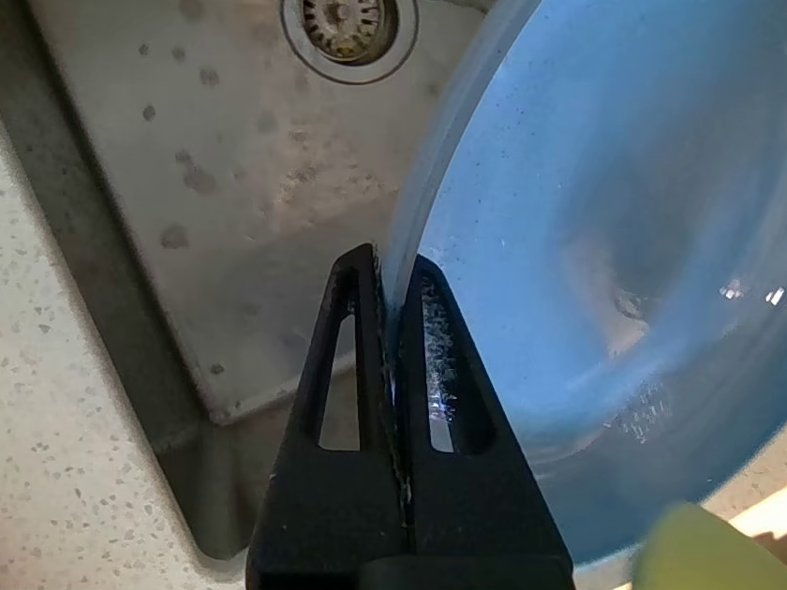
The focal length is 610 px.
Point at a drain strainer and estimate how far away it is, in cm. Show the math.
Position in the image: (348, 7)
Opposite edges: (282, 16), (416, 16)
Apparent size = 416 - 282 = 134 px
True size ≈ 11.9 cm
Distance from the camera = focal length × true size / apparent size = 610 × 11.9 / 134 = 54.2 cm
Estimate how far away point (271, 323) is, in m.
0.495
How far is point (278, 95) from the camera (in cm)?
50.0
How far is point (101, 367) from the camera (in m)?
0.266
